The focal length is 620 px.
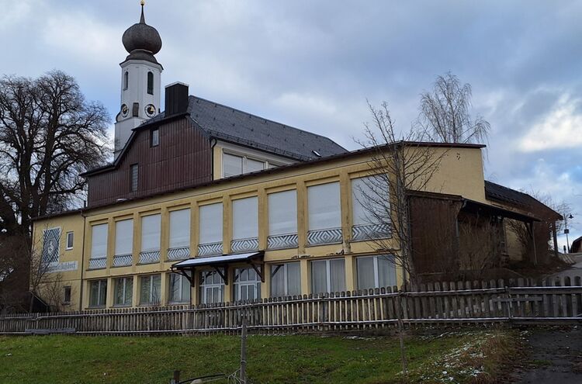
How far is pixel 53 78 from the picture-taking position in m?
46.2

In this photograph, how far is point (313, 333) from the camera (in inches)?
688

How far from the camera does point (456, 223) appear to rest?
66.8 feet

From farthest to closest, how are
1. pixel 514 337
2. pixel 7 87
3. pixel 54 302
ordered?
pixel 7 87, pixel 54 302, pixel 514 337

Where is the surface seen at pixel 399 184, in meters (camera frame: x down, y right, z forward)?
(-0.22, 3.12, 17.97)

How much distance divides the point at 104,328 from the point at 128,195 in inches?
577

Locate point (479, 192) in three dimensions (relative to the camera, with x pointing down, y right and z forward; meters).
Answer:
(0.00, 7.39, 24.45)

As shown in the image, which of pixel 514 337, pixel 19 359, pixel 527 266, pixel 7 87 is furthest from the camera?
pixel 7 87

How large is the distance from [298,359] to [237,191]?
15.5 metres

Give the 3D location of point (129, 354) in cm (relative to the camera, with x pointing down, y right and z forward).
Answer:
(393, -393, 1511)

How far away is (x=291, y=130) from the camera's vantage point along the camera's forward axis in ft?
139

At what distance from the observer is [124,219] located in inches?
1283

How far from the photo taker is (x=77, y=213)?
35.1 meters

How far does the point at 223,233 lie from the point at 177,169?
8281 millimetres

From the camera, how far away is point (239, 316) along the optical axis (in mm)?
19828

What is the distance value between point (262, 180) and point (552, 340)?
52.4ft

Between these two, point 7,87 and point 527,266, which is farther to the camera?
point 7,87

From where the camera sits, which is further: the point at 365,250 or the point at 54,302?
the point at 54,302

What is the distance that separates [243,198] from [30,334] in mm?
10633

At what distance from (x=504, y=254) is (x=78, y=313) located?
17730mm

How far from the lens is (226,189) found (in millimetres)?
27719

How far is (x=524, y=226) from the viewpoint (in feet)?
93.4

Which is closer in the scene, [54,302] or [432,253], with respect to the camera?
[432,253]
